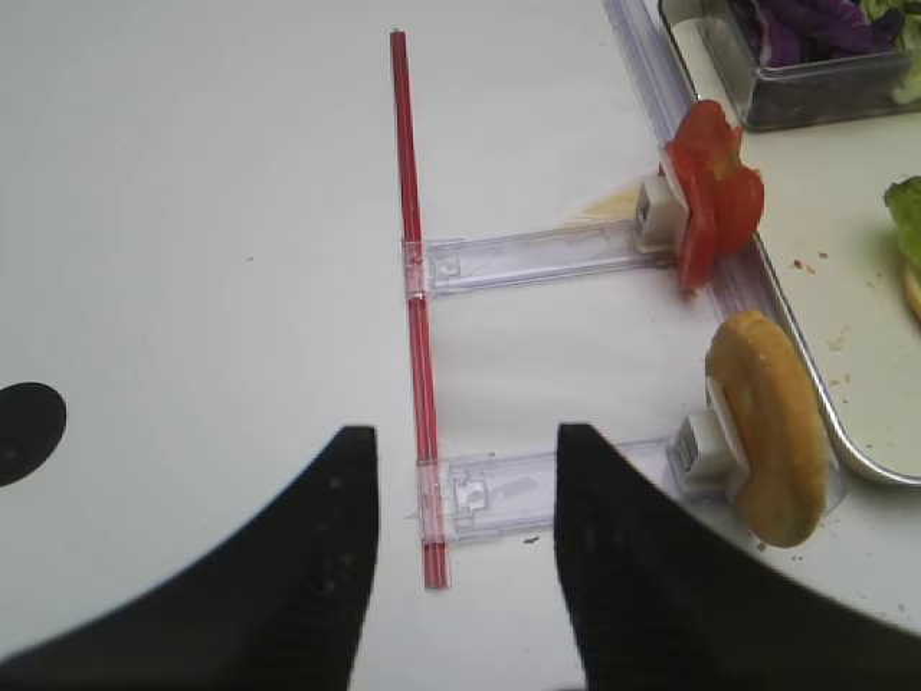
(1) Estimate depth: the red strip. Give it in inches.
Solution: 14.5
(2) hmm, the red strip... left of my hand or right?
Solution: left
